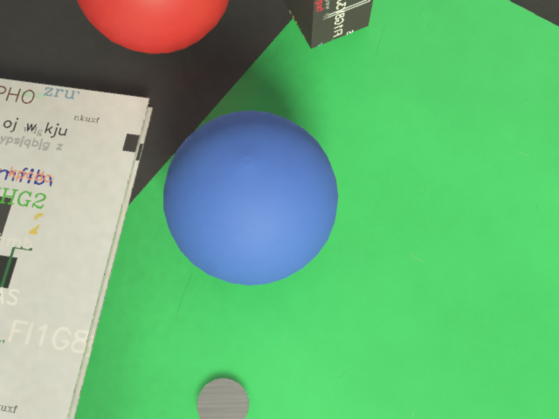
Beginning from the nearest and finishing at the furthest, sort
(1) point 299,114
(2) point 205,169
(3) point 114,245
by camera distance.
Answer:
(2) point 205,169, (3) point 114,245, (1) point 299,114

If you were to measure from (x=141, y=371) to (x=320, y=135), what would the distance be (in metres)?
0.128

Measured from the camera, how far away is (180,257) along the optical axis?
29.4 cm

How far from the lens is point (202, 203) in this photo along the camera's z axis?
0.238 meters

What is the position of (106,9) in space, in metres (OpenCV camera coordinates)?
(-0.071, -0.082, 0.286)

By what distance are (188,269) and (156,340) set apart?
32 mm

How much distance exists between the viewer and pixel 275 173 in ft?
0.775

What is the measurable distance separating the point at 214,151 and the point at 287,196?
3.0 centimetres

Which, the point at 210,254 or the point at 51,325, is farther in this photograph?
the point at 51,325

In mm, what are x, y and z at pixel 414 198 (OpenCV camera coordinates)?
(59, -5, 303)

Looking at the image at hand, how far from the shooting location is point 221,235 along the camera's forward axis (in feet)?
0.781

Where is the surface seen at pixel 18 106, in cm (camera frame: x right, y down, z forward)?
(-11.6, -4.6, 31.0)

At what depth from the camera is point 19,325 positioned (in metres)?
0.274

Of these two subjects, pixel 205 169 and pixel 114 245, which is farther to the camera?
pixel 114 245

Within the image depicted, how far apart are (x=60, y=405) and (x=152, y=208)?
0.089 metres

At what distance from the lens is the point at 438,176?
1.007ft

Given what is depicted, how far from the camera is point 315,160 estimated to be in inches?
9.78

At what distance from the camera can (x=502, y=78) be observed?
0.326 metres

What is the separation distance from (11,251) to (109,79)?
93mm

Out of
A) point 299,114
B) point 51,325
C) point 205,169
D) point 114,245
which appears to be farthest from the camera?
point 299,114

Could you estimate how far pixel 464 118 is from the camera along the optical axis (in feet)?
1.043

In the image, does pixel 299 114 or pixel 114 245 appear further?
pixel 299 114

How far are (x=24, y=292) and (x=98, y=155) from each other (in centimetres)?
6.5
